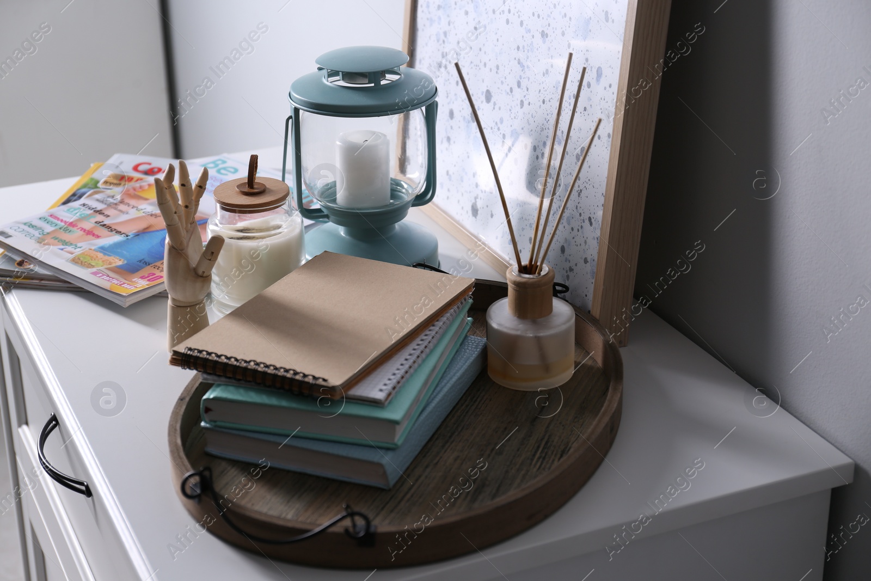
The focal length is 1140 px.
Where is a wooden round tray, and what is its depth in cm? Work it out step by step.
Pixel: (437, 479)
Opposite edges: (200, 528), (618, 420)
Size in pixels = √((618 − 200)² + (528 − 420)²) = 432 px
Real size ≈ 31.7 cm
Distance = focal length × real size / size in pixels = 1140 × 31.7 / 432 = 83.7 cm
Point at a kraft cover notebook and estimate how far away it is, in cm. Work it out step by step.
Pixel: (324, 325)
Opposite edges: (170, 361), (473, 280)
Size in pixels = √((473 − 170)² + (361 − 280)²) = 314 px
Real size ≈ 24.2 cm
Distance = focal length × real size / size in pixels = 1140 × 24.2 / 314 = 87.9 cm
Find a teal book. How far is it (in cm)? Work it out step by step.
Pixel: (354, 454)
Opposite edges: (207, 451), (482, 367)
Size in pixels = √((482 − 207)² + (451 − 367)²) = 288 px
Real size ≈ 21.3 cm
Distance = focal length × real size / size in pixels = 1140 × 21.3 / 288 = 84.3 cm
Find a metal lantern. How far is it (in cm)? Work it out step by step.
Pixel: (365, 154)
Opposite edges: (355, 46), (375, 258)
Size in pixels = √((375 − 355)² + (258 − 46)²) = 213 px
Real size ≈ 20.2 cm
Distance = focal length × real size / size in pixels = 1140 × 20.2 / 213 = 108.1 cm
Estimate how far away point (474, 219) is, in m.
1.194
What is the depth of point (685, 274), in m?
1.023
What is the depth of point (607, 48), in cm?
94.5
